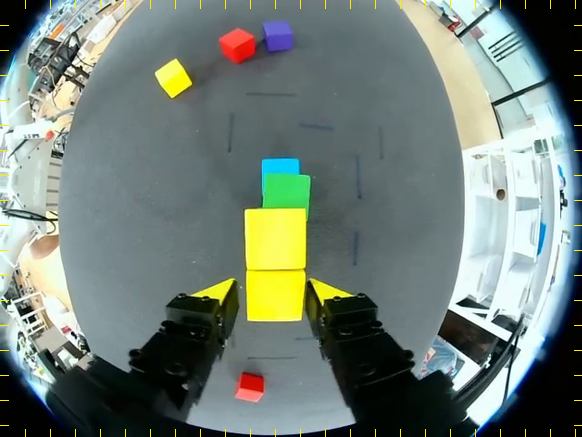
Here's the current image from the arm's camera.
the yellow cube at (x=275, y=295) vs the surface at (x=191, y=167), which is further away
the surface at (x=191, y=167)
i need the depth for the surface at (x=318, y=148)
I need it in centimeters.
The surface at (x=318, y=148) sits about 18.1 centimetres away.
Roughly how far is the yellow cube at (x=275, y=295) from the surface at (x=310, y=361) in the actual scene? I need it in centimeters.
~18.0 centimetres
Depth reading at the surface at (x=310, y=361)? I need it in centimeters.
Roughly 18.7 centimetres.
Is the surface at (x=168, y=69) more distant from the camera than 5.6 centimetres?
yes
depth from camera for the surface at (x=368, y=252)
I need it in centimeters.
Close to 18.6 centimetres.
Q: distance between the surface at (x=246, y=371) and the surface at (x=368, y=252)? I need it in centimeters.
About 21.5 centimetres apart.
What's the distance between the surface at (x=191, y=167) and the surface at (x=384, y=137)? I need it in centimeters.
Close to 21.1 centimetres.
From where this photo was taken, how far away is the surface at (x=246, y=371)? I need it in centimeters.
Looks like 18.4 centimetres.
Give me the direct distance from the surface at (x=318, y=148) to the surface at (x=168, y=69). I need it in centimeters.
18.9 centimetres
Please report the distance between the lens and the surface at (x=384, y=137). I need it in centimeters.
18.3 centimetres.
